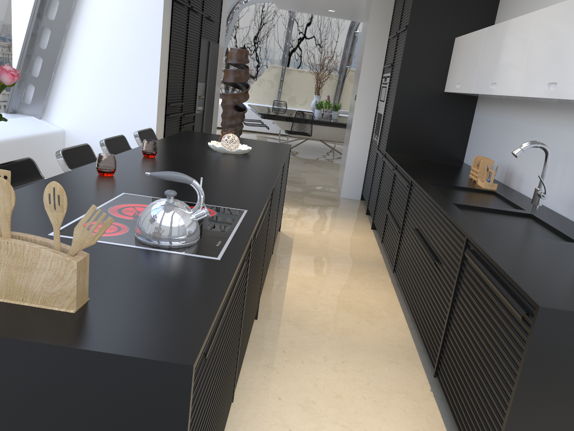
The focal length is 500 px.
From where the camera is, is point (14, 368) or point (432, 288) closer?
point (14, 368)

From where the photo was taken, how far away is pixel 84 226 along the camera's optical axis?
1719mm

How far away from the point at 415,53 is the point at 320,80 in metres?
5.95

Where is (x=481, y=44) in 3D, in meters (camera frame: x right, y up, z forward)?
(1.57, 1.38, 4.02)

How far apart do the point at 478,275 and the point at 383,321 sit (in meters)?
1.23

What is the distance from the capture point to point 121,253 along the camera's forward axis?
60.3 inches

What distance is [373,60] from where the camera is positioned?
20.6 feet

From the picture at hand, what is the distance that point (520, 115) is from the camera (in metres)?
3.89

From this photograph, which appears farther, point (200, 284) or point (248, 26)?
point (248, 26)

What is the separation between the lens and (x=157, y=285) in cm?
134

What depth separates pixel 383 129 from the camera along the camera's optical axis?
18.3 ft

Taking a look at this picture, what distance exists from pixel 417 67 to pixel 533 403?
12.9 feet

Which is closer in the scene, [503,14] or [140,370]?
[140,370]

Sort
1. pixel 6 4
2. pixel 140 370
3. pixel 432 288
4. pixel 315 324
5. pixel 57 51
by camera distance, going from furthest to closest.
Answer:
pixel 57 51 → pixel 6 4 → pixel 315 324 → pixel 432 288 → pixel 140 370

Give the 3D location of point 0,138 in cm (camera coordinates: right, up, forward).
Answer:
(-245, 66, 426)

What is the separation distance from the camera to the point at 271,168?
3302 millimetres

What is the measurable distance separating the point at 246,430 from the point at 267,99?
11796mm

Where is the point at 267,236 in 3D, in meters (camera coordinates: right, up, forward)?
(-0.11, -0.12, 2.91)

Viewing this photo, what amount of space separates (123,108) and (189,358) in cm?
460

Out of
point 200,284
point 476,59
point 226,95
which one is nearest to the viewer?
point 200,284

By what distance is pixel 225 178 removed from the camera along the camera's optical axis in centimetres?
281

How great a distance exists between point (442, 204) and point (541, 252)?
781 mm

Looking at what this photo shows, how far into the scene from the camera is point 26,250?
1124 mm
